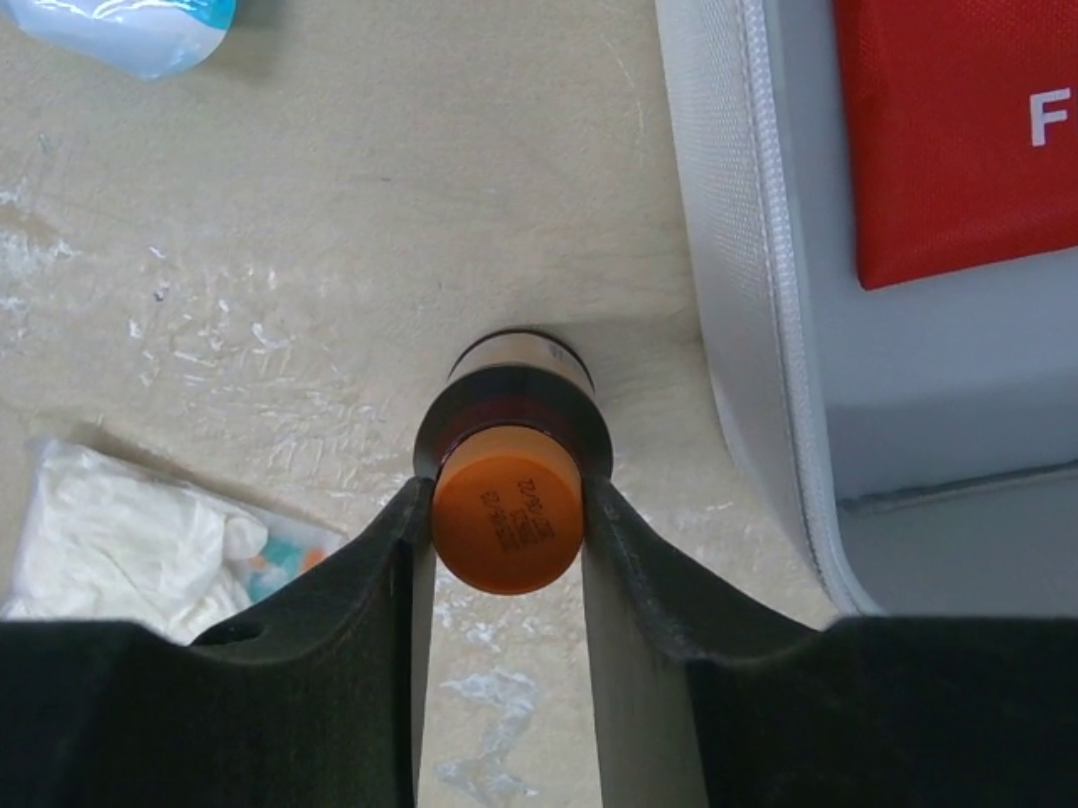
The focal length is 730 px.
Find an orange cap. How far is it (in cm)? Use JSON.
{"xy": [506, 520], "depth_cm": 12.9}
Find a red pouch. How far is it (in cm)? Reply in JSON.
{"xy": [1031, 116], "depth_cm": 17.6}
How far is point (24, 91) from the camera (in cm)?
21.2
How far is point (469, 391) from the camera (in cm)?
15.4
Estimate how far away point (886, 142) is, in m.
0.184
